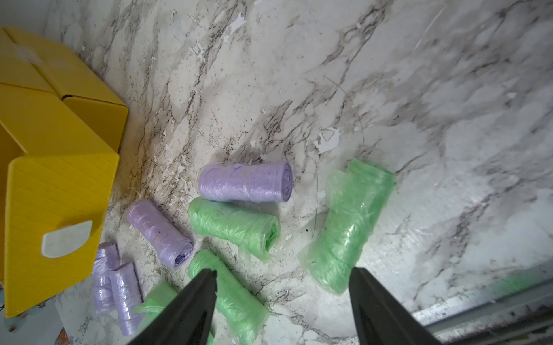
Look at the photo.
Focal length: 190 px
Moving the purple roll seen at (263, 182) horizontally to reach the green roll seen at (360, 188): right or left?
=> right
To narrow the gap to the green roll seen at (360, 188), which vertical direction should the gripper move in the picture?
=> up
